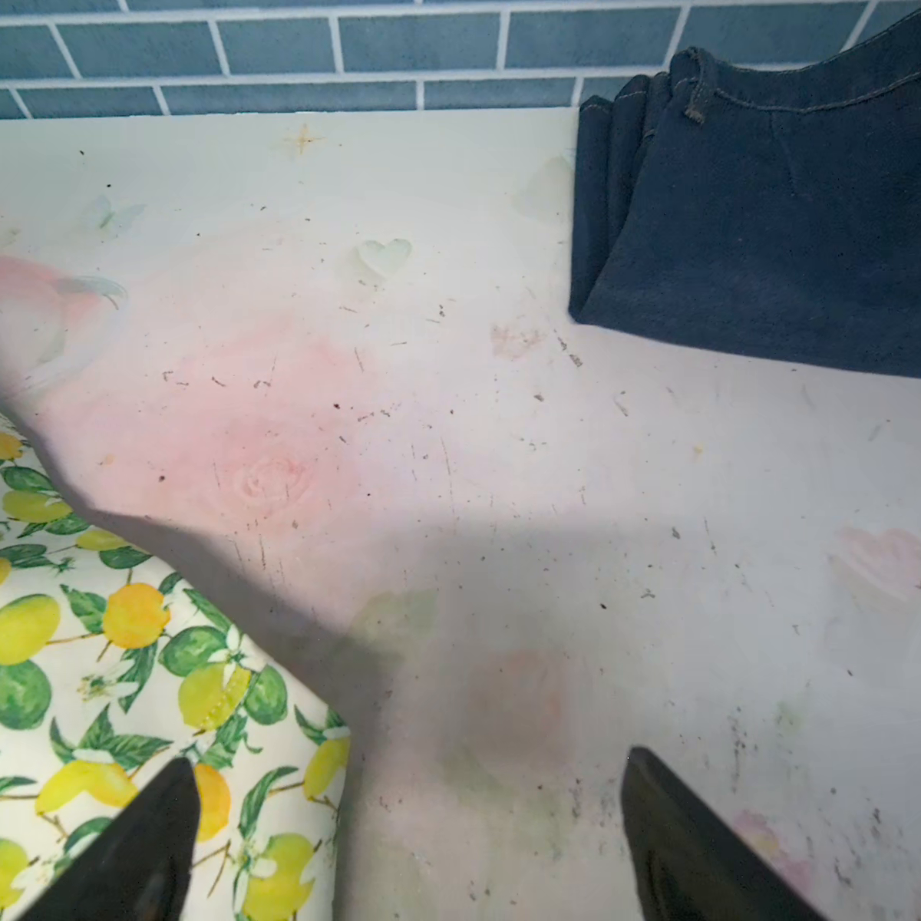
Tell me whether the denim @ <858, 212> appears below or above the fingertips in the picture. above
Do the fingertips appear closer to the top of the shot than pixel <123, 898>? yes
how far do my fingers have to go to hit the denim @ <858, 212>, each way 24 cm to the right, 8 cm up, 24 cm forward
